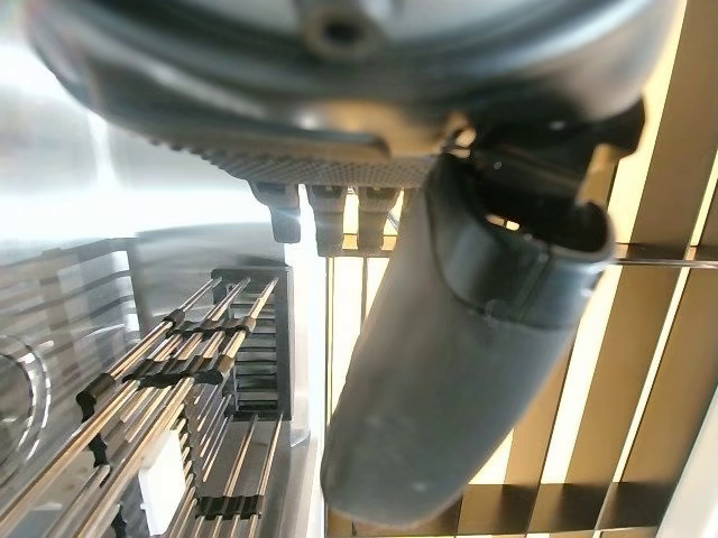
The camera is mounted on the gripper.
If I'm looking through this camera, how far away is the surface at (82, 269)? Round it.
I'd estimate 37 cm.
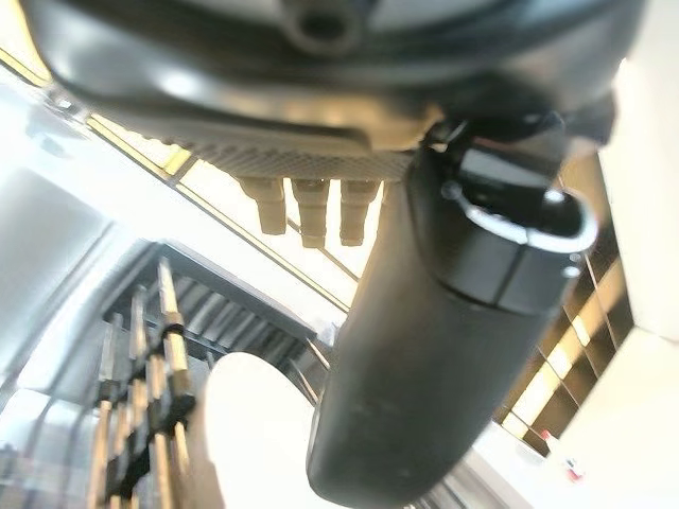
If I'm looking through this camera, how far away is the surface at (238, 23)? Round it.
I'd estimate 4 cm.
